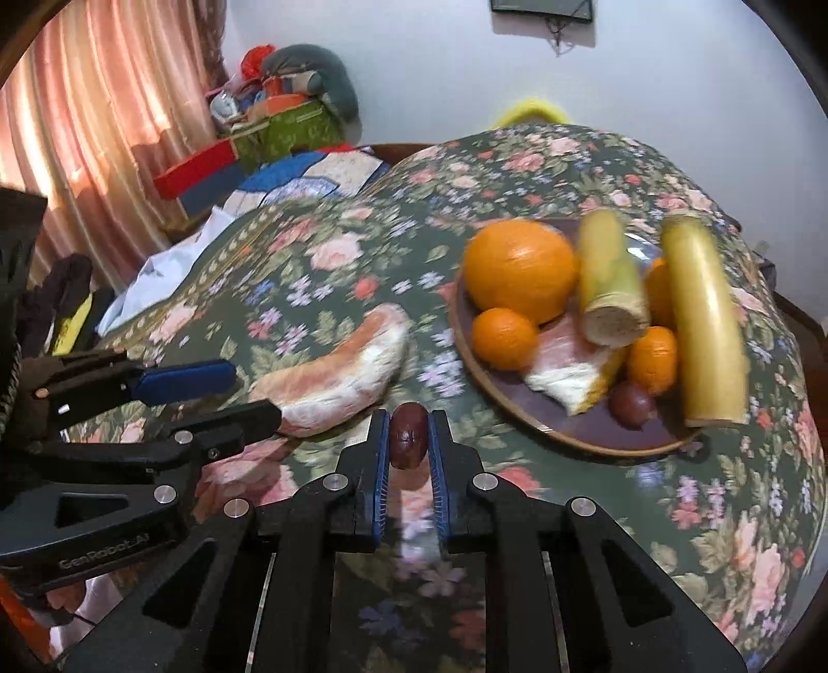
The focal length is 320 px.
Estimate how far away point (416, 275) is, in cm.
21.4
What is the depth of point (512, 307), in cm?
15.6
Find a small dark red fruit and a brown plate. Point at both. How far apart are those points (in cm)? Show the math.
Small dark red fruit: pixel (408, 435), depth ≈ 10.6 cm
Brown plate: pixel (570, 440), depth ≈ 12.1 cm
Offset in the image plane ≈ 7.1 cm
Depth offset = 12.1 - 10.6 = 1.5 cm
Straight-line distance = √(offset in the image plane² + depth offset²) = √(7.1² + 1.5²) = 7.3 cm
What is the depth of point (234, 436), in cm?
10.1
